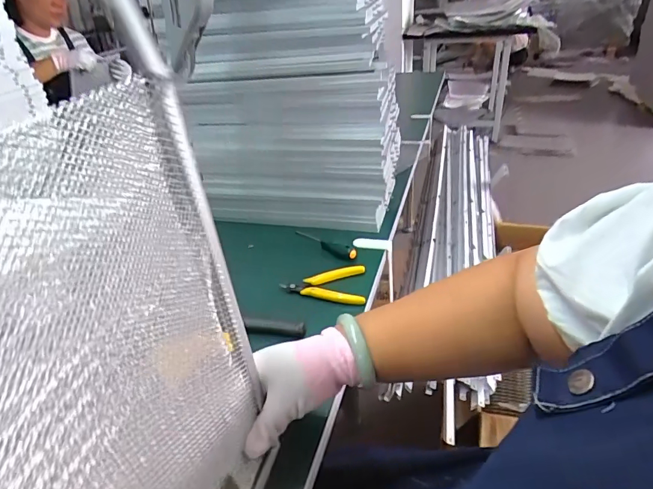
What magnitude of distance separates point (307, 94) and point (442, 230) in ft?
1.54

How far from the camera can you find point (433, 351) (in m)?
0.39

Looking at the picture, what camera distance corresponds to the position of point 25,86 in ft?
3.18

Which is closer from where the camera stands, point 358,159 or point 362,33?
point 362,33

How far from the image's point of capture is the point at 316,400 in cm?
37.3

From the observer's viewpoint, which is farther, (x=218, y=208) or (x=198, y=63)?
(x=218, y=208)

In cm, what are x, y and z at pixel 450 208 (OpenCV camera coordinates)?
(29.8, -8.8, 102.4)

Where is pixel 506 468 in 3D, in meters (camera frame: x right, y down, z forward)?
(0.095, 0.119, 0.225)

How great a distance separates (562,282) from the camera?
279mm

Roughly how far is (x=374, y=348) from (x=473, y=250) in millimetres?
553

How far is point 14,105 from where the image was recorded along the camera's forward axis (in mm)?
966

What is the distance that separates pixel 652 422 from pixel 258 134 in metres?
0.63

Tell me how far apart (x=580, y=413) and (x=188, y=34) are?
45.1cm

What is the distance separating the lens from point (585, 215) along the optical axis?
0.31 metres

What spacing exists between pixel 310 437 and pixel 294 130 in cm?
45.1

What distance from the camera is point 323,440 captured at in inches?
16.36

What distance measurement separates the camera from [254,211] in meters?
0.77

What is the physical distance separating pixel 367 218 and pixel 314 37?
11.43 inches

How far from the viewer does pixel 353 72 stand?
0.61 metres

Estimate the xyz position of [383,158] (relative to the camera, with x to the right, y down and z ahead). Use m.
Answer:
(0.088, -0.133, 0.655)

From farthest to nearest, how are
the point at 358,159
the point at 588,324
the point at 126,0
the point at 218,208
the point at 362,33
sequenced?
the point at 218,208, the point at 358,159, the point at 362,33, the point at 588,324, the point at 126,0

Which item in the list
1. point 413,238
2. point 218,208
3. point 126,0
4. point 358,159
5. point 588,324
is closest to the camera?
point 126,0

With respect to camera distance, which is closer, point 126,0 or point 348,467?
point 126,0
